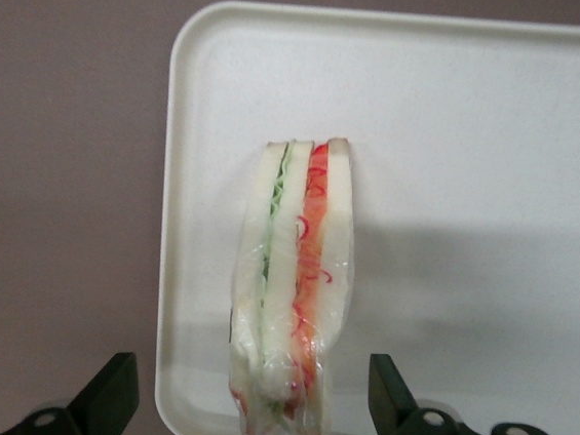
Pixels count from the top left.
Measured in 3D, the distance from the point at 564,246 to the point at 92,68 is 11.4 in.
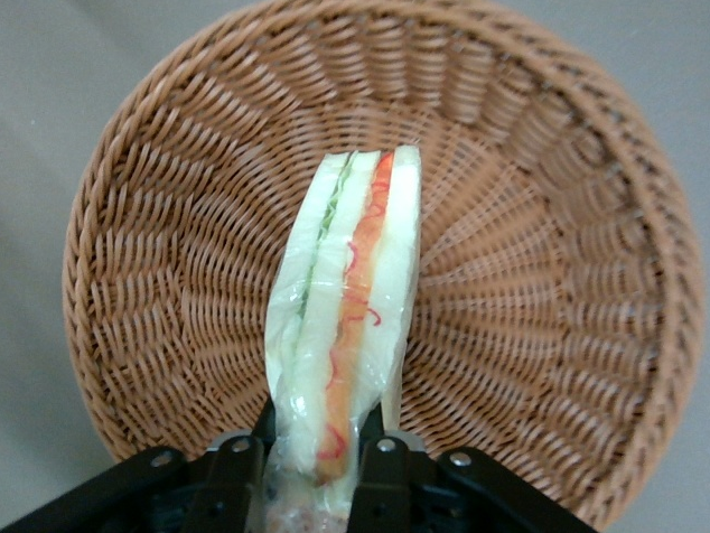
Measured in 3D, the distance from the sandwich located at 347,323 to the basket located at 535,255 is 4.7 in.
